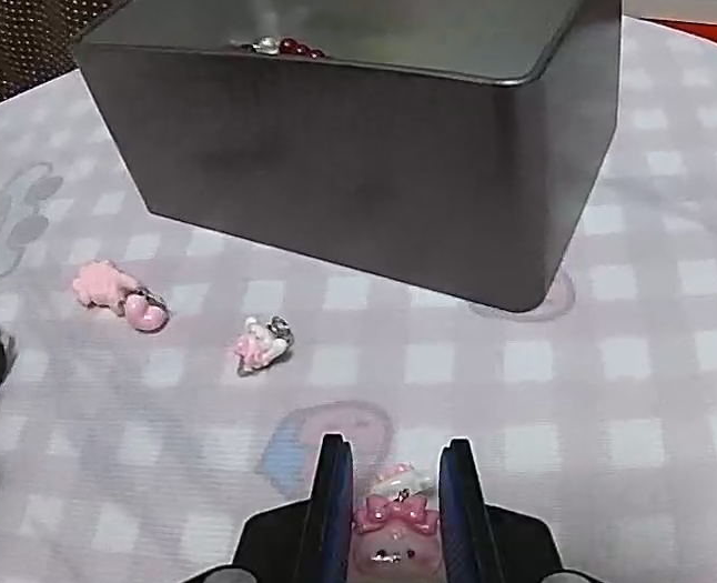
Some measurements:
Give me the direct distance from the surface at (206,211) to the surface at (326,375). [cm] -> 7.1
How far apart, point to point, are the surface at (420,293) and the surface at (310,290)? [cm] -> 3.1
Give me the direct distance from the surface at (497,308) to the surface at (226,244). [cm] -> 8.7
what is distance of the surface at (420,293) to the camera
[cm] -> 18.3
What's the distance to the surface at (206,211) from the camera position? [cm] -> 20.9
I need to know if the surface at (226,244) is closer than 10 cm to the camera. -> nope
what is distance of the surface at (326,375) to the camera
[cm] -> 17.1
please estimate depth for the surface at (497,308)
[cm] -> 17.4
